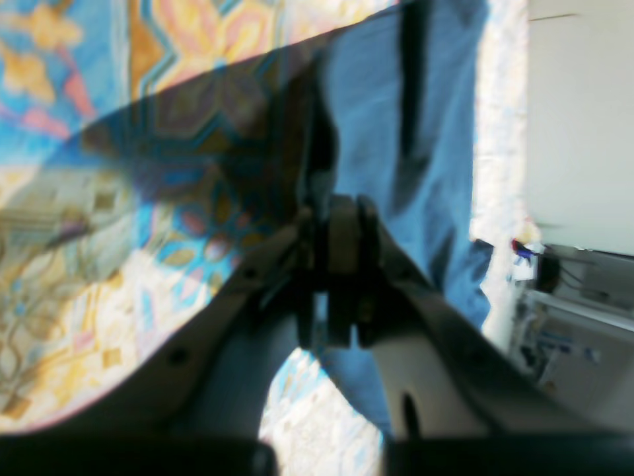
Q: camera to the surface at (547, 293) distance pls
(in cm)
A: Roughly 158.6 cm from the viewpoint.
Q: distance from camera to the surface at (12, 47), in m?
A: Estimated at 0.117 m.
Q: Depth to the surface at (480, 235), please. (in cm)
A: Its depth is about 63.6 cm.
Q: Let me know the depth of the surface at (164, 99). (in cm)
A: That's 15.5 cm.
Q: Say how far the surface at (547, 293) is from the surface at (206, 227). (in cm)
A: roughly 181.3 cm
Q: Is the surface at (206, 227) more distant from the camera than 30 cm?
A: No
